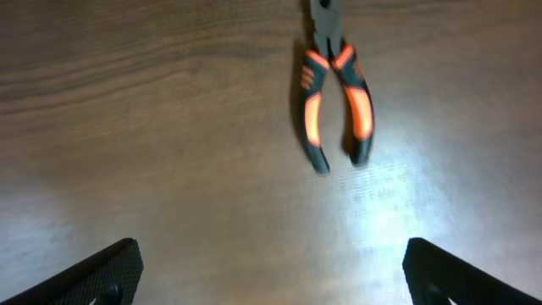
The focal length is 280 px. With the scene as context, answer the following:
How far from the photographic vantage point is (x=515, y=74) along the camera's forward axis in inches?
8.09

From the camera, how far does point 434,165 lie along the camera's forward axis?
0.760 feet

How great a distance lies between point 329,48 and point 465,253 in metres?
0.24

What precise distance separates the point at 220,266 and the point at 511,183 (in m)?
0.28

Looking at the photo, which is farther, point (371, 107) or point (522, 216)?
point (522, 216)

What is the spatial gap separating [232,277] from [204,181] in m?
0.11

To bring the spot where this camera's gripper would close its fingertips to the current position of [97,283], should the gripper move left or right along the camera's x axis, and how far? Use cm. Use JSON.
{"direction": "left", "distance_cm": 4.5}

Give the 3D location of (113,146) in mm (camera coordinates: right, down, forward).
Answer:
(-124, -4, 217)

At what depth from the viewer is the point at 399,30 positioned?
19.2 cm

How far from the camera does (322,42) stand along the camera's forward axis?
182mm

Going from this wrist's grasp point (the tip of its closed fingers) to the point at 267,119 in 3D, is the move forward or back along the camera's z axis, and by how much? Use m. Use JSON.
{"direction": "forward", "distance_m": 0.118}

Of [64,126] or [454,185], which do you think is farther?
[454,185]

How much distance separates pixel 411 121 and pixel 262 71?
4.85 inches

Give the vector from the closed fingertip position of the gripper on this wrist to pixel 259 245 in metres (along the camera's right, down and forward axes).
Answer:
(-0.008, 0.053, 0.162)

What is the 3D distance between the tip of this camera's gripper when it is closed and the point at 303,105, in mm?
125

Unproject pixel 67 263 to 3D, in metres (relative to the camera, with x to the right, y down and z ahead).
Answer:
(-0.191, 0.106, 0.258)

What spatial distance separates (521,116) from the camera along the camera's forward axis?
21.8 centimetres

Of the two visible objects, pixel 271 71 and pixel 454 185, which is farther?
pixel 454 185

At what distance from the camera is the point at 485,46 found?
19.8 centimetres

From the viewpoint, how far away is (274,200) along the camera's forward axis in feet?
0.79

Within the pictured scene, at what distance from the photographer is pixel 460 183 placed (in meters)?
0.24

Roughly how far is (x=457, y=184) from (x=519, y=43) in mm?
116

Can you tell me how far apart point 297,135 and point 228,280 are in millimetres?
162

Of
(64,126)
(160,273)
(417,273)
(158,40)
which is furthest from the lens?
(160,273)

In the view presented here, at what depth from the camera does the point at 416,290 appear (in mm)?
87

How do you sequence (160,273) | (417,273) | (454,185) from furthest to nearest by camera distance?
(160,273)
(454,185)
(417,273)

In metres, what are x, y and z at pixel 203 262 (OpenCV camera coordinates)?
(-0.062, 0.106, 0.262)
